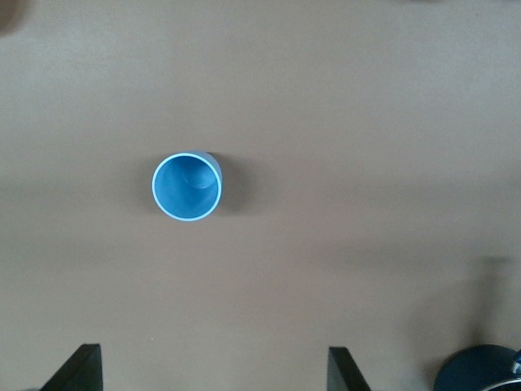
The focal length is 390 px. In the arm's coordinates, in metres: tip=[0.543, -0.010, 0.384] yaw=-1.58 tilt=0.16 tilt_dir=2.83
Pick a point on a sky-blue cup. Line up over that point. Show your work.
Sky-blue cup: pixel (187, 185)
Where the gripper would land: (246, 185)
Error right in the picture ≈ -0.081 m
Error up in the picture ≈ 0.002 m
Picture right, in the arm's axes = (cos(yaw), sin(yaw)) = (cos(-1.58), sin(-1.58)) = (-0.009, -1.000)
Picture up, in the arm's axes = (-sin(yaw), cos(yaw)) = (1.000, -0.009)
Move = error right · picture right + error up · picture up = -0.081 · (-0.009, -1.000) + 0.002 · (1.000, -0.009) = (0.003, 0.081) m
Goal = tip + move = (0.543, -0.010) + (0.003, 0.081) = (0.546, 0.071) m
Distance to move = √(0.003² + 0.081²) = 0.081 m
Lined up before moving (within 0.02 m)? 0.081 ≥ 0.02, so no
